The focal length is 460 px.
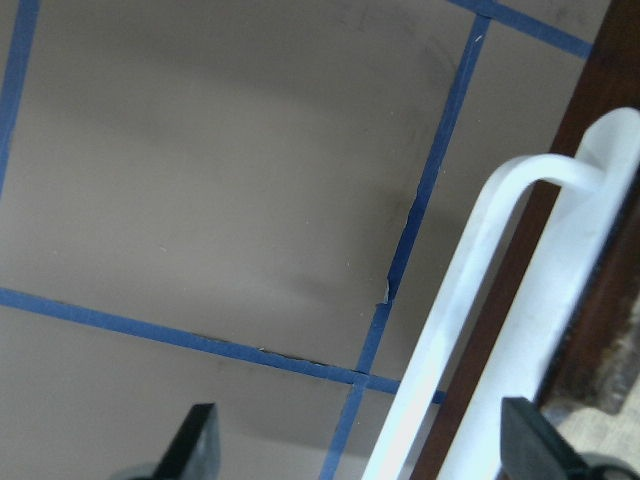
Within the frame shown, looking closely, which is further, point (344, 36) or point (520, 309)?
point (344, 36)

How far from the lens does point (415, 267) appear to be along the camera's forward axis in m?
0.30

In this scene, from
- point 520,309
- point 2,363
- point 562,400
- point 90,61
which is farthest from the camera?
point 2,363

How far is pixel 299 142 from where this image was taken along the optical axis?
0.27 m

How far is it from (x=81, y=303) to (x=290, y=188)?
14.1cm

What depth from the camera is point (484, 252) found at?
0.477 feet

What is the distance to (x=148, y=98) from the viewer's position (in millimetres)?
256

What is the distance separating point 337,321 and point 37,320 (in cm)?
17.9

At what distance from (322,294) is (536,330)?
0.530 feet

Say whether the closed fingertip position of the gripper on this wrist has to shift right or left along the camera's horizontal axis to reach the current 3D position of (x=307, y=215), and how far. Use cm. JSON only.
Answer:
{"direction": "left", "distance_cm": 2.2}

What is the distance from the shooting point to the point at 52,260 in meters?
0.27

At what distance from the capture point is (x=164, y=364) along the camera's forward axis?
0.941ft

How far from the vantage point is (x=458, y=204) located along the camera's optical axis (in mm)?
296

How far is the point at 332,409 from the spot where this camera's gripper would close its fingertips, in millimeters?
161

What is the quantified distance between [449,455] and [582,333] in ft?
0.23

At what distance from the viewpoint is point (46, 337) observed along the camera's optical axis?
0.27 metres

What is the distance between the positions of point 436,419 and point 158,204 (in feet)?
0.62

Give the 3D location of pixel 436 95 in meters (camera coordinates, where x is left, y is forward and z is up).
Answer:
(-0.067, 0.279, 0.086)

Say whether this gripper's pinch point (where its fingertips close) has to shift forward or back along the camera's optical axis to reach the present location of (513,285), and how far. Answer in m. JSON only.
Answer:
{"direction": "forward", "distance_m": 0.031}

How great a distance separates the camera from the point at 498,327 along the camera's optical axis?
0.615 ft

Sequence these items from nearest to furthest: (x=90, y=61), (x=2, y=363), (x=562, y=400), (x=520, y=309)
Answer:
(x=562, y=400)
(x=520, y=309)
(x=90, y=61)
(x=2, y=363)

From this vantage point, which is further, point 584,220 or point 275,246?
point 275,246

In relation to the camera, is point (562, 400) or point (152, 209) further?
point (152, 209)

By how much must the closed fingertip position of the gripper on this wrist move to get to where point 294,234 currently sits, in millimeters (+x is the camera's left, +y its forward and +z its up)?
(30, 124, 62)

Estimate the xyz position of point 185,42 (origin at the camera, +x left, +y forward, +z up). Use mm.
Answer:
(77, 253, 107)

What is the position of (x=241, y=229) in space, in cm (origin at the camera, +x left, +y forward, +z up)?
(5.1, 27.8, 0.5)

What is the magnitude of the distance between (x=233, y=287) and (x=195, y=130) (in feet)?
0.31
